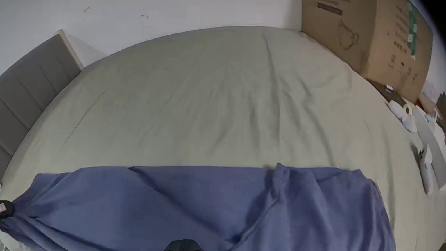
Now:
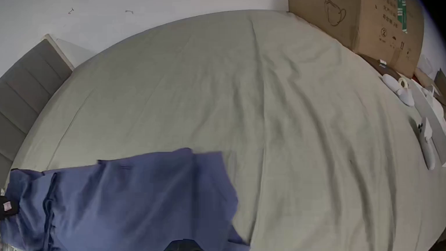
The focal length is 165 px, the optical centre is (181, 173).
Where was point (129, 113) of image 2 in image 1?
[141, 122]
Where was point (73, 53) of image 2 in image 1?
[83, 53]
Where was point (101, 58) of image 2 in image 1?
[112, 61]
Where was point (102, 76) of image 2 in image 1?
[113, 80]
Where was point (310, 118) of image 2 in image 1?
[322, 144]
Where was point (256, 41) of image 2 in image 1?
[271, 60]
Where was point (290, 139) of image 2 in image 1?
[303, 164]
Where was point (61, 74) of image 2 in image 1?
[70, 72]
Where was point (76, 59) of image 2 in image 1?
[86, 58]
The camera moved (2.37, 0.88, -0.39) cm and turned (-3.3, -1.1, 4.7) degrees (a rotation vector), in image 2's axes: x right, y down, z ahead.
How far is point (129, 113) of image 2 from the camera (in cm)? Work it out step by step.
Match in image 1: (141, 122)
Lens distortion: too large to triangulate
Depth ≈ 31.0 cm
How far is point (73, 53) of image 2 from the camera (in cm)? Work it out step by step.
Match in image 1: (83, 53)
Lens distortion: too large to triangulate
Depth ≈ 81.5 cm
